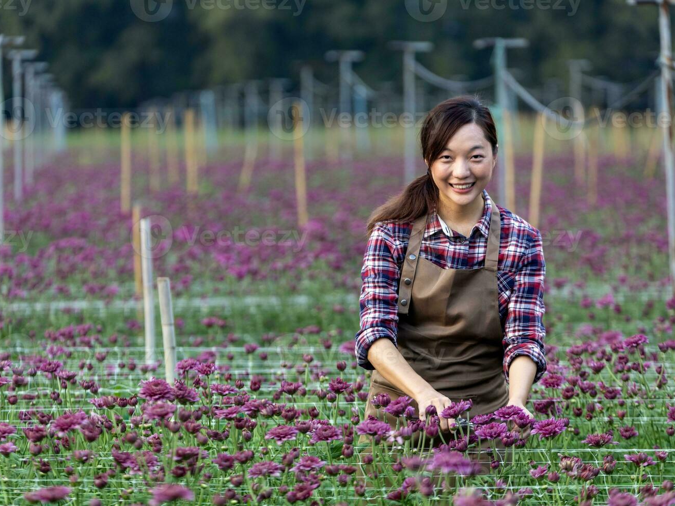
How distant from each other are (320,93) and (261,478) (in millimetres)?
66127

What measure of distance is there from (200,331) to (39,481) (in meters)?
6.54

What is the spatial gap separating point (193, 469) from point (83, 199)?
20.1m

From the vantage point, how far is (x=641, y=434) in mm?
6463

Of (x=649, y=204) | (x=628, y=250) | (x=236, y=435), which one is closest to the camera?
(x=236, y=435)

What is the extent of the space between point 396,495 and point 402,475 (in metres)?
0.64

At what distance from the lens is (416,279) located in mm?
5591

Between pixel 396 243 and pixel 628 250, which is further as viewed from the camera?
pixel 628 250

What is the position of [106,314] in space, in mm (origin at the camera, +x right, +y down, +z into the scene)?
(-1283, 342, 11289)

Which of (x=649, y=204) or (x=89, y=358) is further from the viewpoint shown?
(x=649, y=204)

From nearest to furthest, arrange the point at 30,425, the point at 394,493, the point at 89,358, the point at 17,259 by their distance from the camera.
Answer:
1. the point at 394,493
2. the point at 30,425
3. the point at 89,358
4. the point at 17,259

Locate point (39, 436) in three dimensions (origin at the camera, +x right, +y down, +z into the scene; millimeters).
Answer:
(-635, 391, 4336)

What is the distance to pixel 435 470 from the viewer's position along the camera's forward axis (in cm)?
432

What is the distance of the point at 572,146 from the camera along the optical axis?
53228 millimetres

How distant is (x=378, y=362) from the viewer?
17.3 ft

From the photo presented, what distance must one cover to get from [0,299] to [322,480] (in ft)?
24.7

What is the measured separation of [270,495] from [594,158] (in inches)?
856

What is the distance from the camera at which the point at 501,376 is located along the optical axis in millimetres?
5788

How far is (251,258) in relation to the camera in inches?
531

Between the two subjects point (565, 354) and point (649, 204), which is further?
point (649, 204)

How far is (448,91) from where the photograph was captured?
7965 centimetres

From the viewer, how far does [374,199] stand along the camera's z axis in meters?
25.5

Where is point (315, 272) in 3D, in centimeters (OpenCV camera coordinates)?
(-13, 12, 1227)
